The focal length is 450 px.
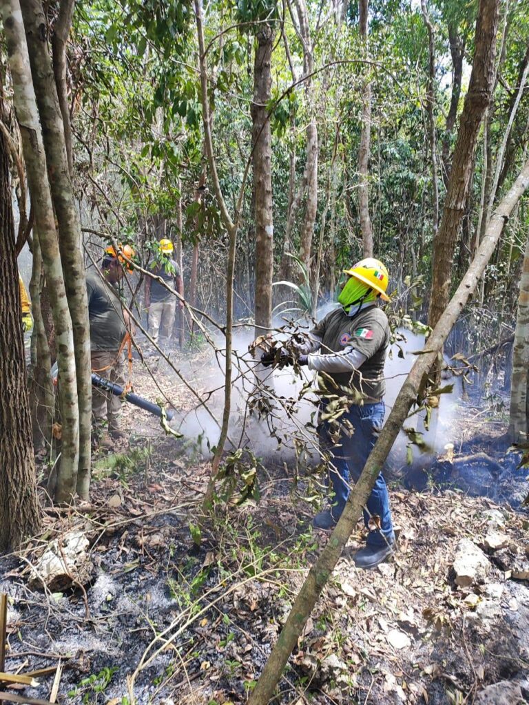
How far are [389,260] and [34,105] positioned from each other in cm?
1073

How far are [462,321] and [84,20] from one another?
23.6 ft

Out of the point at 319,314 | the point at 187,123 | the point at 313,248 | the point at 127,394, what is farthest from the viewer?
the point at 313,248

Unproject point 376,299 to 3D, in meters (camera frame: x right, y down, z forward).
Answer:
(0.82, -0.39, 3.28)

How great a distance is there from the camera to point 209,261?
11.8 metres

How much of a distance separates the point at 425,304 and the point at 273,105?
774 cm

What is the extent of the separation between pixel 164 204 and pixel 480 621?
4.81 meters

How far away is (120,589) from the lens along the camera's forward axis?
8.95 feet

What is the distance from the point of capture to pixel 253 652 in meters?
2.41

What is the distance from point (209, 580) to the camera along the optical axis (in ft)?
9.21

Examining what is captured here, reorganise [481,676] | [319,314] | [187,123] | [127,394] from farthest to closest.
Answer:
1. [319,314]
2. [127,394]
3. [187,123]
4. [481,676]

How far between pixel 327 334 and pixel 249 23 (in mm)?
2081

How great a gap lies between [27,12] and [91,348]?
10.1 feet

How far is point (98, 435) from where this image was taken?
15.1ft

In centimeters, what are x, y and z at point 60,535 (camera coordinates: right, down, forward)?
(-131, 117, 286)

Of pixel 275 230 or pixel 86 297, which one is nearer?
pixel 86 297

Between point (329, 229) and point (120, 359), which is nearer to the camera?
point (120, 359)

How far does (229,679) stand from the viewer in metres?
2.26

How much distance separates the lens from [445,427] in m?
5.34

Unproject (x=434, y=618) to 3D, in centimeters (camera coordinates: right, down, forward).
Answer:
(106, 166, 278)

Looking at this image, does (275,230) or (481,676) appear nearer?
(481,676)

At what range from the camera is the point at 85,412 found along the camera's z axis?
120 inches

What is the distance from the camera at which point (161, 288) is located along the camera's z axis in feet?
29.9
